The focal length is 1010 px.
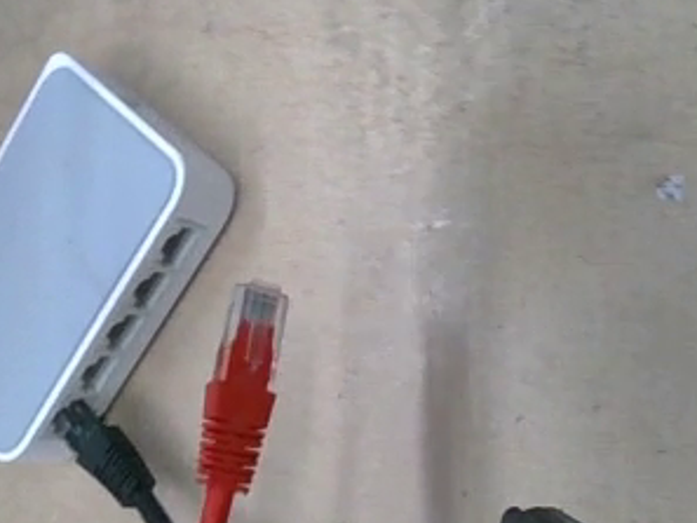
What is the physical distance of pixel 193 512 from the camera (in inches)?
10.77

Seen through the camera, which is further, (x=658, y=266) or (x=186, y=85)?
(x=186, y=85)

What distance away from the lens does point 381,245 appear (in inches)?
10.15

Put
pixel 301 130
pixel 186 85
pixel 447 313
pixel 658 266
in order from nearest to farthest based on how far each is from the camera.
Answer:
1. pixel 658 266
2. pixel 447 313
3. pixel 301 130
4. pixel 186 85

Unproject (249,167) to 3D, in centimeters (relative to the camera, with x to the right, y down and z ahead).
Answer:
(-2.8, -2.5, 28.1)

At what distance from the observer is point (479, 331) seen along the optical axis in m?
0.24

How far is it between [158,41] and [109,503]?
13.8 cm

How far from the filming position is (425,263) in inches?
9.90

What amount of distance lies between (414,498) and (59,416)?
102 mm

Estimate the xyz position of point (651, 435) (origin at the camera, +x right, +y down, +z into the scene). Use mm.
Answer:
(65, 38, 220)

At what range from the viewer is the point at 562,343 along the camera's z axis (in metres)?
0.23

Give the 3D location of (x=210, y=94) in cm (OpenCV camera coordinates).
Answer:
(-4.0, -4.7, 29.1)

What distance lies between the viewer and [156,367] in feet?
0.94

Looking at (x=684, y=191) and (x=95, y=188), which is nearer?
(x=684, y=191)

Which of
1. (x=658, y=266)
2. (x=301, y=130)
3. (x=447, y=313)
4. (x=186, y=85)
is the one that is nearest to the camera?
(x=658, y=266)

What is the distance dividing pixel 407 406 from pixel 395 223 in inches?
1.81

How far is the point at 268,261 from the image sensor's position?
27.3 centimetres

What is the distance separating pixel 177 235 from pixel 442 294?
7.4cm

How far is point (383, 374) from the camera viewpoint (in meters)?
0.25

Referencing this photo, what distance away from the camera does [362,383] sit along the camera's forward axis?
0.26 metres

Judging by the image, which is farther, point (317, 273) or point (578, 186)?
point (317, 273)

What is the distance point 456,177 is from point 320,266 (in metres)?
0.04

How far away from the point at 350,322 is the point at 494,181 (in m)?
0.05
